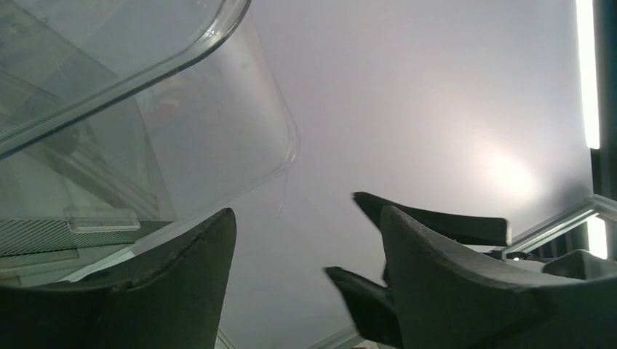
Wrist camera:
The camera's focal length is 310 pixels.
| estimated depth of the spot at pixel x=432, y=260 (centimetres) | 8.6 |
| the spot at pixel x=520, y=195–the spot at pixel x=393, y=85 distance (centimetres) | 42.3 |
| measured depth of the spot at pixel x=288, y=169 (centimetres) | 57.5 |
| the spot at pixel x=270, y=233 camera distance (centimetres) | 61.2 |
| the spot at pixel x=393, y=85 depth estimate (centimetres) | 56.1 |
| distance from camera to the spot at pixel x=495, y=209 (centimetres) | 71.0 |
